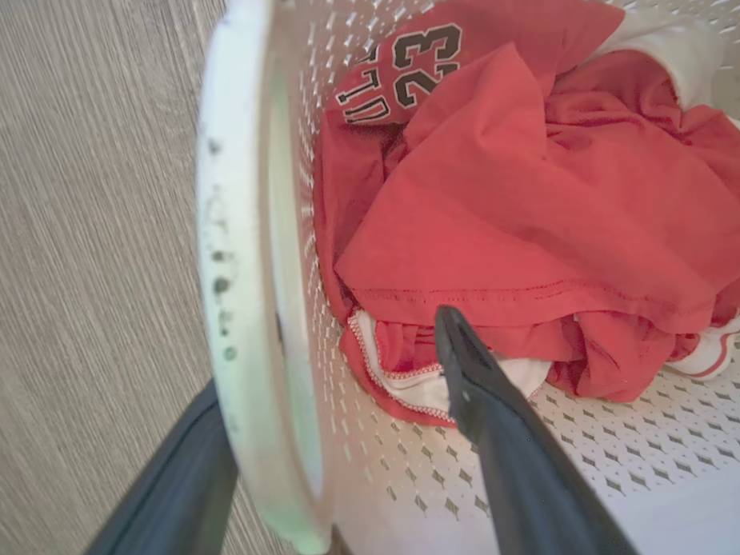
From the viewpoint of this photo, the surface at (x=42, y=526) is 23.8 cm away.
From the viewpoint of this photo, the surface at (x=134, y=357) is 22.8 cm away.
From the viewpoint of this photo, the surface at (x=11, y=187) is 20.0 cm away.
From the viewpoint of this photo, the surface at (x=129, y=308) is 22.2 cm away.
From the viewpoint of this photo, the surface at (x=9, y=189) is 20.0 cm away.
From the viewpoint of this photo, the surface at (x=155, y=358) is 23.0 cm away.
